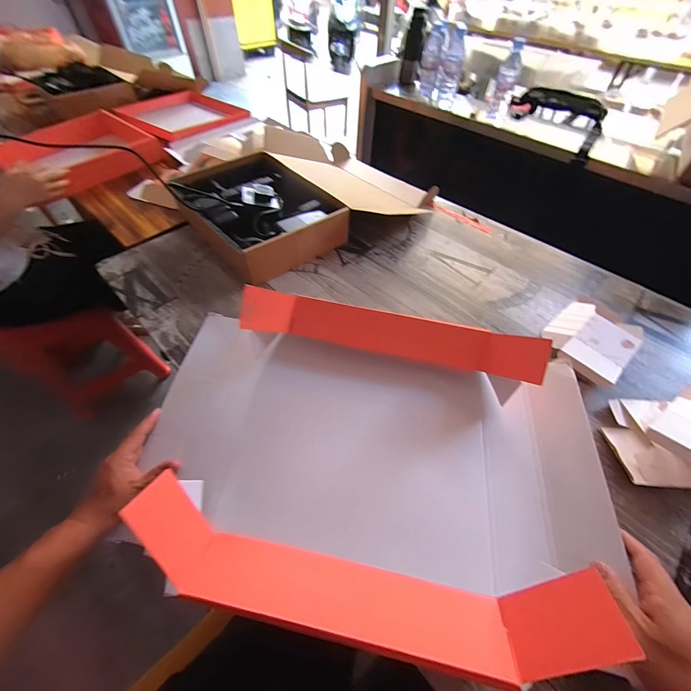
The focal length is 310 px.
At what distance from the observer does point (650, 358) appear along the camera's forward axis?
0.542 meters

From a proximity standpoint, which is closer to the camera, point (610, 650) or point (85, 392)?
point (610, 650)

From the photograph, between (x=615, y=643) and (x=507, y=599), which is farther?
(x=507, y=599)

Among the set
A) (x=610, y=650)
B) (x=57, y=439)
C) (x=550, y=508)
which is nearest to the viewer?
(x=610, y=650)

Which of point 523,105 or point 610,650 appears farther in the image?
point 523,105

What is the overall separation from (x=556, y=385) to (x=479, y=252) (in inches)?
14.93

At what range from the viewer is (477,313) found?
0.602 m

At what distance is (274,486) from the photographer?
1.354ft

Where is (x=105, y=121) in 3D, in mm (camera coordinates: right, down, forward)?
(-832, -776, 1067)

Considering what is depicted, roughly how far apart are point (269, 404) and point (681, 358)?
0.712 metres

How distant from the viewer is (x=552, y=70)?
3.975 ft

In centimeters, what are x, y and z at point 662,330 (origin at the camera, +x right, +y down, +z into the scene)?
(59.5, -2.9, 57.9)

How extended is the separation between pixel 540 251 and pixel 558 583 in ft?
2.228

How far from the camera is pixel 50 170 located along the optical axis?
787 millimetres

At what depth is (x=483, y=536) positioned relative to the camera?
373 mm

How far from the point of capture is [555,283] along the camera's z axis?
65.4 centimetres

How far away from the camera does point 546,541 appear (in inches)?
14.26

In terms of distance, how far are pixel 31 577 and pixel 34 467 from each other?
4.466 ft

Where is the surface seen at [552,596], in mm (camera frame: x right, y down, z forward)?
(187, 227, 278)

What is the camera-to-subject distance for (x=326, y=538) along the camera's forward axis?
15.61 inches

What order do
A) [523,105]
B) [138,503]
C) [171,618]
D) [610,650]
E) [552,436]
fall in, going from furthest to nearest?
1. [523,105]
2. [171,618]
3. [552,436]
4. [138,503]
5. [610,650]

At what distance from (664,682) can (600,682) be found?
3.29 inches

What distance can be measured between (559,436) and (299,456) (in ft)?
1.190
